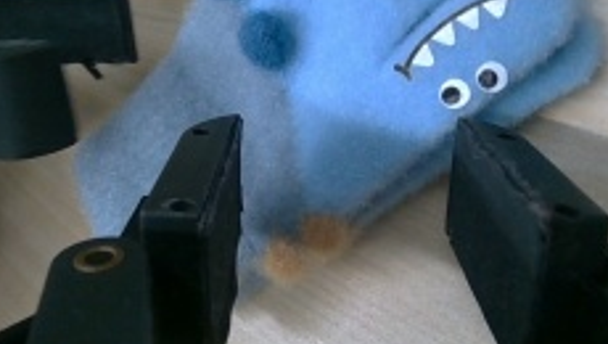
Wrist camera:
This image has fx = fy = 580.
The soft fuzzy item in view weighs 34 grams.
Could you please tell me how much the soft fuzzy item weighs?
The soft fuzzy item weighs 34 grams.
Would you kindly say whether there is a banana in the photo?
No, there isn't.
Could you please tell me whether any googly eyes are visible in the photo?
Yes, googly eyes are visible in the photo.
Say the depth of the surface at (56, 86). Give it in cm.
11.7
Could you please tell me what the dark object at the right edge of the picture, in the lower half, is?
A black gripper finger
